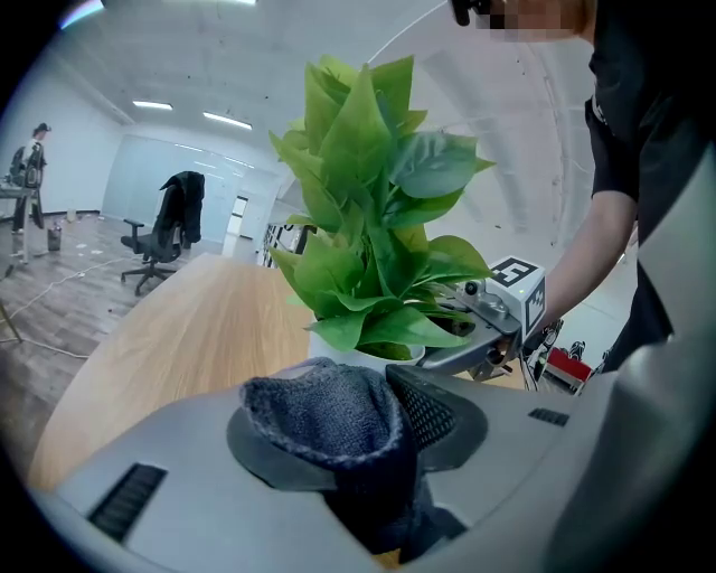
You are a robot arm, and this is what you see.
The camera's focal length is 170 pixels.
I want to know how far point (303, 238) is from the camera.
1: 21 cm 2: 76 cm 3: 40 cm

2

